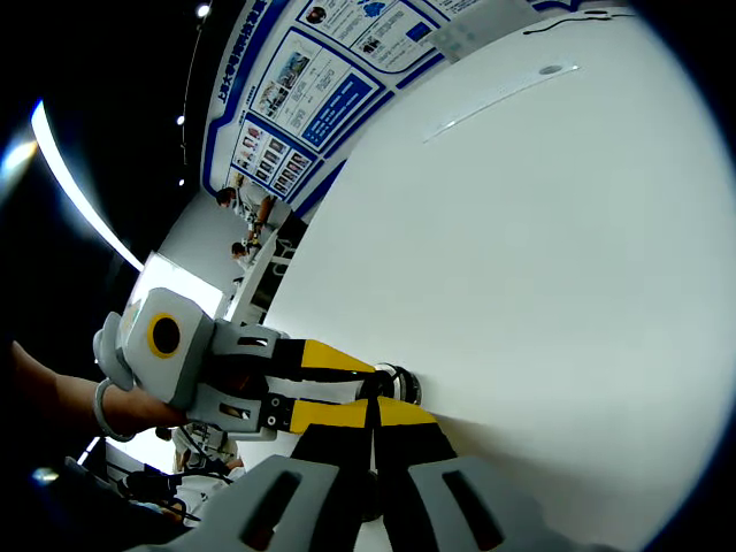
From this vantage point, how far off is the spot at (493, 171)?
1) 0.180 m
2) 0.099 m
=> 1)
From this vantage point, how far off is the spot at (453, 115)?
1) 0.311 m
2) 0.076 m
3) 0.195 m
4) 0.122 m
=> 1)
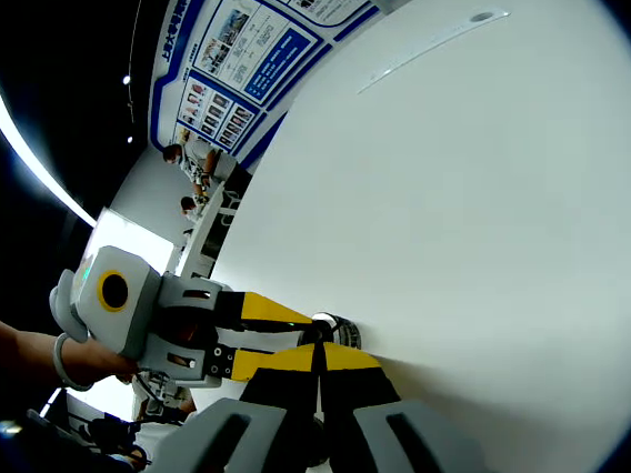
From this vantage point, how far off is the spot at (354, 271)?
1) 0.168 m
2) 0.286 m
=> 1)
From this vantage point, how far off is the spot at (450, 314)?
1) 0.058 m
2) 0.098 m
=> 2)
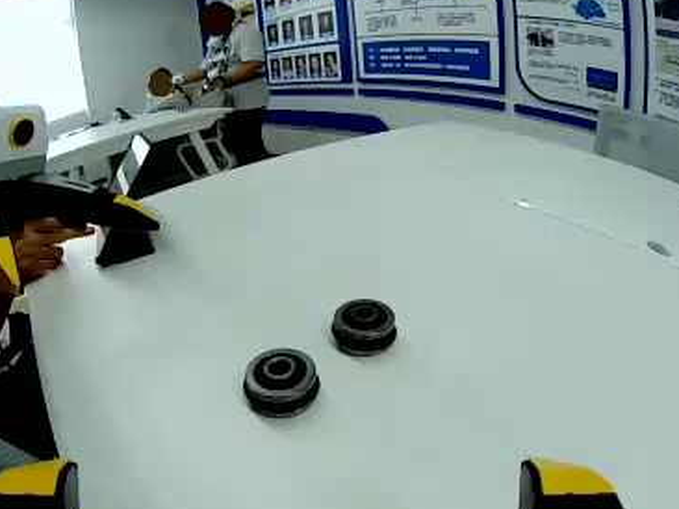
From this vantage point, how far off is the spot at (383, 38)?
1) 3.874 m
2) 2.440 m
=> 2)
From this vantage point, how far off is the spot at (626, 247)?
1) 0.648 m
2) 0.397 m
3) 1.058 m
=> 2)
